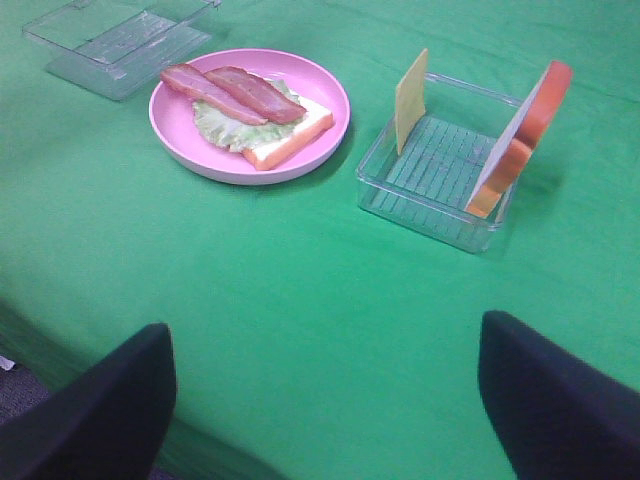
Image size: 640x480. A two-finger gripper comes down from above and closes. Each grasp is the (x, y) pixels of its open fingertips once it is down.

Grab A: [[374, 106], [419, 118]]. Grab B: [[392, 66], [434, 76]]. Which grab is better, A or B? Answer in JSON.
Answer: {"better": "A", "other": "off_balance"}

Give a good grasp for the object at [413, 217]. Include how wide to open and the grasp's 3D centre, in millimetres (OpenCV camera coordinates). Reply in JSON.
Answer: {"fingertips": [[512, 90], [578, 102]], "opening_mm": 57, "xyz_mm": [197, -109, 441]}

